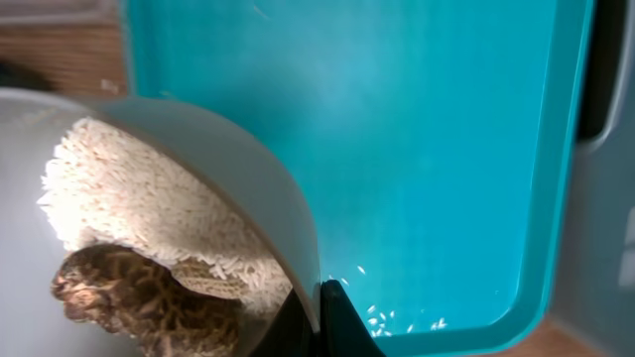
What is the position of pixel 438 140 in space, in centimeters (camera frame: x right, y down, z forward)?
(9.1, -3.0, 24.4)

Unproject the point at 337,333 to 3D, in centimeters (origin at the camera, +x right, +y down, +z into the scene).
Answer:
(0.4, 3.0, 6.2)

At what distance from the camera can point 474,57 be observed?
0.234 m

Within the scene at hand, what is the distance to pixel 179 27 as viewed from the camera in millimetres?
207

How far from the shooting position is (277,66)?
0.219m

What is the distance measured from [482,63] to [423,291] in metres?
0.184

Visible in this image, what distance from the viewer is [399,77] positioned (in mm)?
231

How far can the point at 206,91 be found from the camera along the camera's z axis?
8.56 inches

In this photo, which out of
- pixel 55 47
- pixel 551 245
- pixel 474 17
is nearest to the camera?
pixel 55 47

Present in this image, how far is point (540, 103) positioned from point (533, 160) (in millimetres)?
44

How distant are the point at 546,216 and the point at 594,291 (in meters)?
0.063

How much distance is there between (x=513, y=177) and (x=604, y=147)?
61 millimetres

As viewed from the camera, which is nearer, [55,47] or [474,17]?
[55,47]

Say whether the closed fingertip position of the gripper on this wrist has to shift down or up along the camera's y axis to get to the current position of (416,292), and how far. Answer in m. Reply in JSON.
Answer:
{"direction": "down", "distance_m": 0.060}

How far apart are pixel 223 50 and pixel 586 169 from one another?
280mm

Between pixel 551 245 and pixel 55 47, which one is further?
pixel 551 245

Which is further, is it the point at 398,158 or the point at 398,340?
the point at 398,340

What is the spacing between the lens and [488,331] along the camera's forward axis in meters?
0.279

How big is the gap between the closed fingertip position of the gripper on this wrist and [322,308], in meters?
0.016

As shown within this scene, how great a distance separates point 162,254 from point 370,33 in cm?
19.0

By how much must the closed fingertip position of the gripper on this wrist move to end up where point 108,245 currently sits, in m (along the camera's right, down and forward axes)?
(-0.077, -0.009, 0.024)

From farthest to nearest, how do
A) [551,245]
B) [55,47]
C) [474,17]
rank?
[551,245]
[474,17]
[55,47]

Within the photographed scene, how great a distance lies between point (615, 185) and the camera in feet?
0.737

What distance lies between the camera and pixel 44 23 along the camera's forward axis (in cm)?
19.6

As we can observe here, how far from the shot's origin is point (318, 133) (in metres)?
0.232

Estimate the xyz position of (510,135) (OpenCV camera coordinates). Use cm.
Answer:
(15.0, -3.5, 25.0)

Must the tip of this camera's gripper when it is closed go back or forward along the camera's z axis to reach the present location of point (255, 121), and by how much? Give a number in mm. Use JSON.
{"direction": "forward", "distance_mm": 130}
